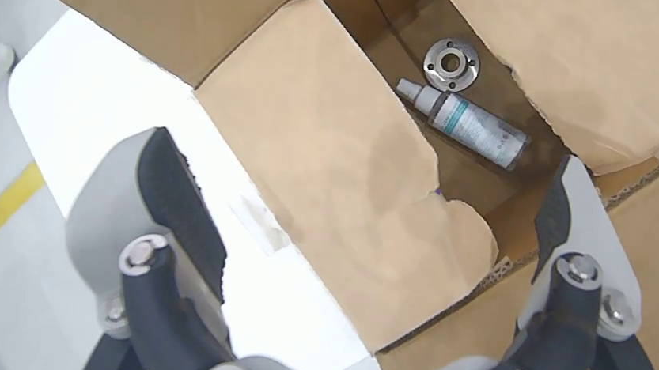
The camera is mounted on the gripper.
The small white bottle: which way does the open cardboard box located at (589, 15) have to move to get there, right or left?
left
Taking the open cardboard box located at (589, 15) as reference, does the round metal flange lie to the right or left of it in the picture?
left
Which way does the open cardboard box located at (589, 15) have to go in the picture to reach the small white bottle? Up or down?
down
